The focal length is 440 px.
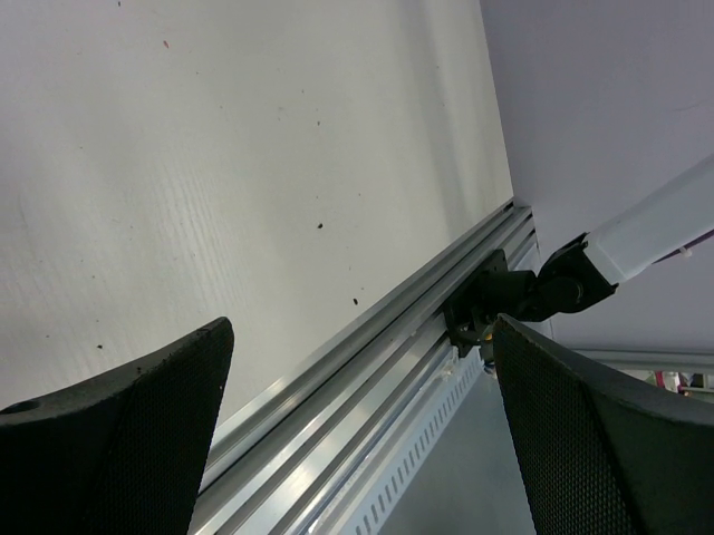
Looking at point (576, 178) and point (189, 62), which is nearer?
point (189, 62)

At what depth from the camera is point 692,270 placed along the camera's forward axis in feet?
2.28

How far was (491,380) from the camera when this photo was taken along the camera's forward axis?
0.58m

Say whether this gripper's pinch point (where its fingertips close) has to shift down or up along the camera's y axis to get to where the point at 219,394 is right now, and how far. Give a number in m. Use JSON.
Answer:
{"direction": "down", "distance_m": 0.020}

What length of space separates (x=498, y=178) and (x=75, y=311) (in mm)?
592

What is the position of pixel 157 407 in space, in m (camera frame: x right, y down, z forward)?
(-0.045, 0.030, 0.095)

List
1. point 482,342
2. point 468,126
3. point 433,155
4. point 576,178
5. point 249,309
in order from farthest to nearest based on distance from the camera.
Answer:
point 576,178 > point 468,126 > point 482,342 > point 433,155 > point 249,309

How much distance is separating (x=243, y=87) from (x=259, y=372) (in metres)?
0.18

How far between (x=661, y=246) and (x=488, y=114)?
321 mm

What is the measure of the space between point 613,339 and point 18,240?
0.88 meters

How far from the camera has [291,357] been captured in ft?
0.97

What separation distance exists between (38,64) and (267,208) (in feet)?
0.44

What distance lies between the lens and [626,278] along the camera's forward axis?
1.431ft

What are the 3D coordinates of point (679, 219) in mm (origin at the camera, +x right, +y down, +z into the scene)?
(292, -47, 398)

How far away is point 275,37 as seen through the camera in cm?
30.0

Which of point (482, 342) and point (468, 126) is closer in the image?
point (482, 342)

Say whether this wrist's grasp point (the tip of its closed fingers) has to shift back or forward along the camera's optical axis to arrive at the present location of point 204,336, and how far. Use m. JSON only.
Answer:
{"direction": "back", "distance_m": 0.026}

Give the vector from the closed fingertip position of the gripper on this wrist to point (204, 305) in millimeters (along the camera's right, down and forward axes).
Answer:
(-87, 2, 94)

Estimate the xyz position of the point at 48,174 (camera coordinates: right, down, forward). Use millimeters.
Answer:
(-136, -41, 186)

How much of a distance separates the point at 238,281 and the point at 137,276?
0.199ft

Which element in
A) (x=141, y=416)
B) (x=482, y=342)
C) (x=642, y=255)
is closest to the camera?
(x=141, y=416)

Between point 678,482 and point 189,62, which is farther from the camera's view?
point 189,62

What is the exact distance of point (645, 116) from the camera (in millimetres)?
644

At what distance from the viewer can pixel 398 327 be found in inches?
15.99

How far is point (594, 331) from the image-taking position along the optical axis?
817 mm

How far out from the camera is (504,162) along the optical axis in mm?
687

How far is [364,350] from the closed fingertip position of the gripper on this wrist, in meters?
0.22
